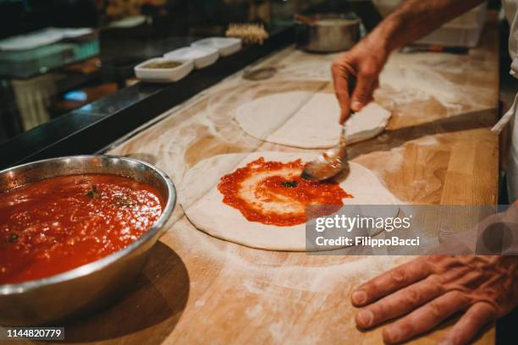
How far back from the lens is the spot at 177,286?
about 65.7 cm
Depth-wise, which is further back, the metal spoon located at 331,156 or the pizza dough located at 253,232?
the metal spoon
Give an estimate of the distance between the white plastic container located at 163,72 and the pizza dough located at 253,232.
about 48.2 cm
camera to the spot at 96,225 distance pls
about 63.9 cm
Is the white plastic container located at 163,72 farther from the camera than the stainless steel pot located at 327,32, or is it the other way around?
the stainless steel pot
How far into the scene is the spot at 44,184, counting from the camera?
about 70.7 cm
